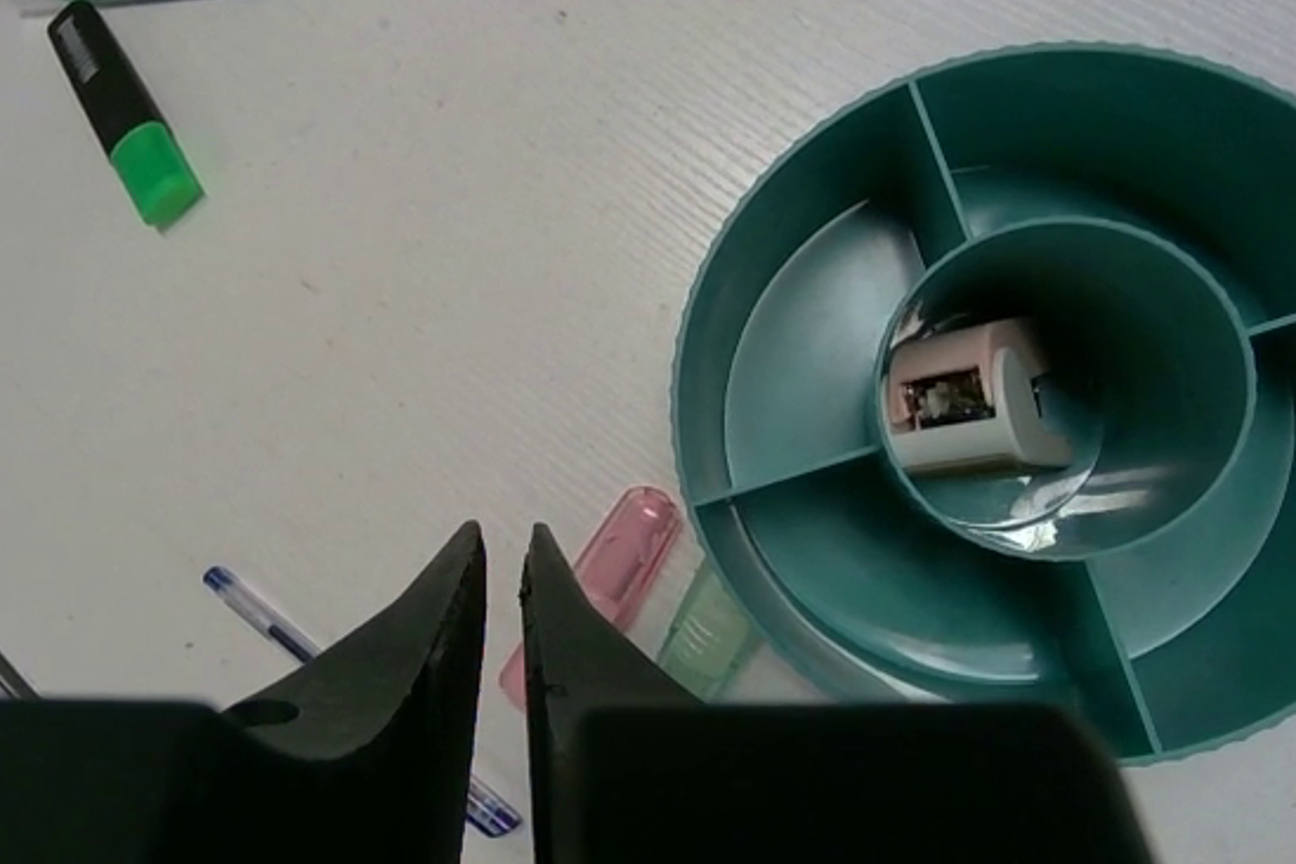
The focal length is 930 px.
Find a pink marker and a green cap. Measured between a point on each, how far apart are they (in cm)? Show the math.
Pink marker: pixel (619, 565), depth ≈ 30.2 cm
Green cap: pixel (152, 168), depth ≈ 35.8 cm
Gap in the image plane ≈ 23.0 cm
Depth gap = 35.8 − 30.2 = 5.6 cm
Total distance = √(gap in the image plane² + depth gap²) = √(23.0² + 5.6²) = 23.7 cm
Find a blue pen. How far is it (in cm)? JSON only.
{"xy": [487, 813], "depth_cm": 31.6}
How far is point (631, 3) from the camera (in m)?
0.32
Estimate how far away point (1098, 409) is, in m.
0.23
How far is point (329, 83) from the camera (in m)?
0.35
